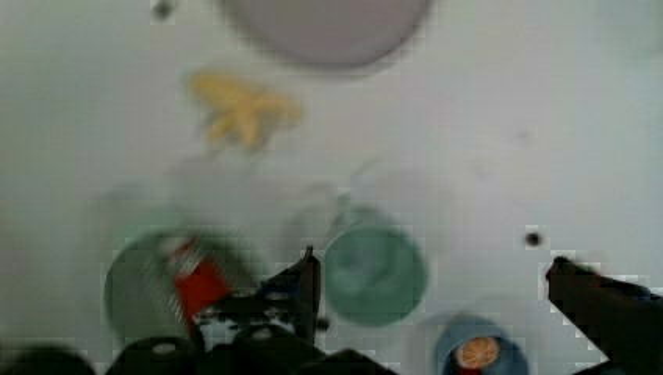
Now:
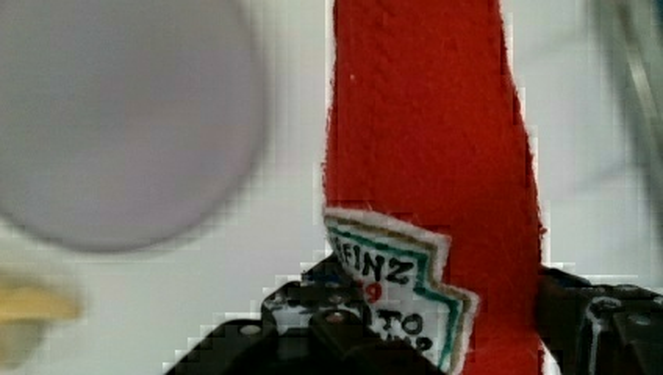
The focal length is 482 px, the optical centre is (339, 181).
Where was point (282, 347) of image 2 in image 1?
on the gripper
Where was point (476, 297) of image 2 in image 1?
out of view
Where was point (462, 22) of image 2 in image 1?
out of view
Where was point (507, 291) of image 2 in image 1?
out of view
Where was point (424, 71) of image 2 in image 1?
out of view
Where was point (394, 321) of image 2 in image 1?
out of view
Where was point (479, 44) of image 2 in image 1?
out of view
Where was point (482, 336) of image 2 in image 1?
out of view
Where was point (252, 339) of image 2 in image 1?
on the gripper
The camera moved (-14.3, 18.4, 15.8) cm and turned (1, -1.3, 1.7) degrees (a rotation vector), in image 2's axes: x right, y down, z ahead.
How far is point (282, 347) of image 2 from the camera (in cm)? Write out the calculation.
Match in image 1: it moves with the camera, so can't triangulate
Depth ≈ 10.6 cm
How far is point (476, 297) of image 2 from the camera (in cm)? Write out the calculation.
Match in image 1: out of view, so can't triangulate
Depth ≈ 14.4 cm
